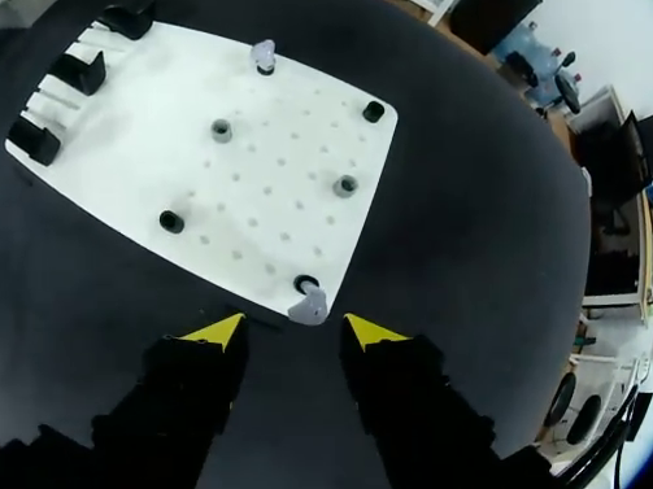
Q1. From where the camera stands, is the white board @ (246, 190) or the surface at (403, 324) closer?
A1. That would be the white board @ (246, 190).

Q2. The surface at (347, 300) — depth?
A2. Its depth is about 164 millimeters.

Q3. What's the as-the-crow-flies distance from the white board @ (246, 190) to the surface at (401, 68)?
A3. Looks like 173 millimeters.

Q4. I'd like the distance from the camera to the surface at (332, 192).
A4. Around 162 millimeters.

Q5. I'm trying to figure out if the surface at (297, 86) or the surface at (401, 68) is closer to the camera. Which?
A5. The surface at (297, 86) is the nearer one.

